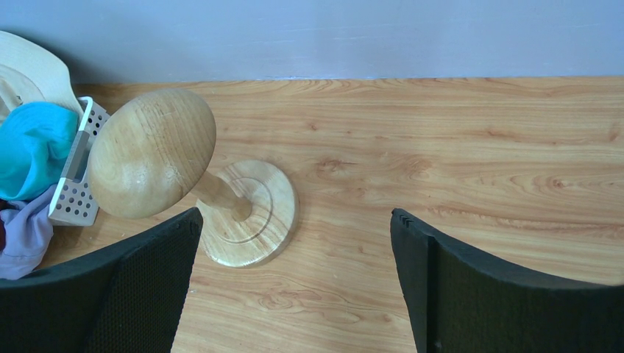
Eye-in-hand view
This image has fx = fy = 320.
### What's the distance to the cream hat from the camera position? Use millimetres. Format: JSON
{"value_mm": 536}

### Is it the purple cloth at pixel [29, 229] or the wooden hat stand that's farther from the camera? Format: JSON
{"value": "purple cloth"}

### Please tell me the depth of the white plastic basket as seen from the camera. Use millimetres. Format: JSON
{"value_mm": 483}

